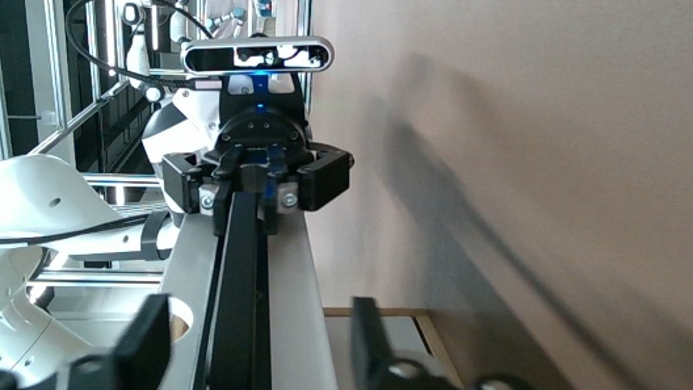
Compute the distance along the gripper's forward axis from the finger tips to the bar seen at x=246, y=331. 0.020 m.
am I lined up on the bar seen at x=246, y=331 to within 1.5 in Yes.
